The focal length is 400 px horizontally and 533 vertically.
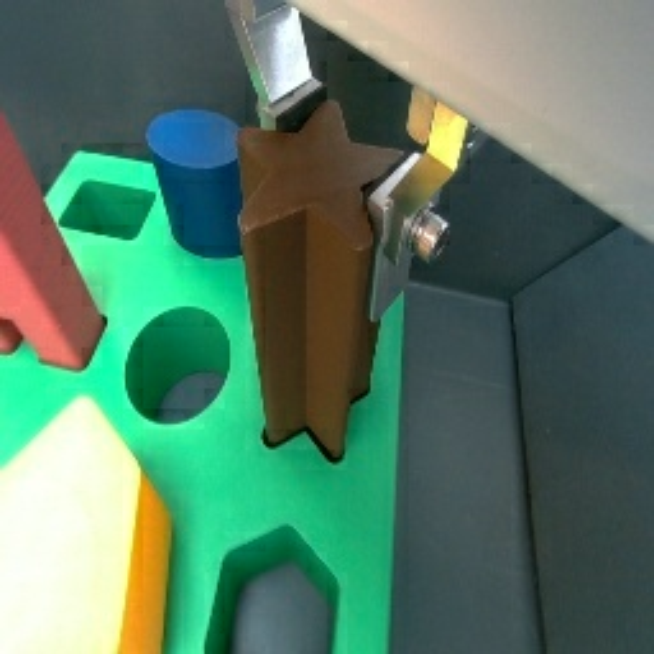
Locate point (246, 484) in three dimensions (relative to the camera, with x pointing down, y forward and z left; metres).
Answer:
(0.053, 0.177, 0.032)

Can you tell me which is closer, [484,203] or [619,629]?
[619,629]

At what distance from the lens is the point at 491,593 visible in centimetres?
20.8

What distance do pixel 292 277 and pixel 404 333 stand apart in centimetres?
16.9

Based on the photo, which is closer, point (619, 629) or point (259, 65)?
point (259, 65)

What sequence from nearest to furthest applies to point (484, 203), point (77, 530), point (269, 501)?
point (77, 530) → point (269, 501) → point (484, 203)

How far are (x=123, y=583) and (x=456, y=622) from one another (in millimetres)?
164

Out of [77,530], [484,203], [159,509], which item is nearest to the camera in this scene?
[77,530]

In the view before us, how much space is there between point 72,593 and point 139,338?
11.6 cm

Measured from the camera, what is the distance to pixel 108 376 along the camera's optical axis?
197 mm

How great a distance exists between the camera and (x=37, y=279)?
16.4 centimetres

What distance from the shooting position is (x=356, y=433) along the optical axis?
0.625 ft

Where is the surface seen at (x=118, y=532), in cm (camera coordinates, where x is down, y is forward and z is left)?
(4.6, 11.8, 6.0)

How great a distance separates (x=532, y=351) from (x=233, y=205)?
0.665 feet

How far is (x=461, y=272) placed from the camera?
291 mm

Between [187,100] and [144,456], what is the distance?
0.609 ft

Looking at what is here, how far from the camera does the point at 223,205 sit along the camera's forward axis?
0.695ft

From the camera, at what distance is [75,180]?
26.4 centimetres

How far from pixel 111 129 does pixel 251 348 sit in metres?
0.190

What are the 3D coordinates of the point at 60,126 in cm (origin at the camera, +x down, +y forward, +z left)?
(-11.4, 30.0, 19.7)

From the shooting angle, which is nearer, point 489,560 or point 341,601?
point 341,601

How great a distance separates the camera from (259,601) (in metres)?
0.197

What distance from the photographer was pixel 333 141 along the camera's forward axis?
136 millimetres
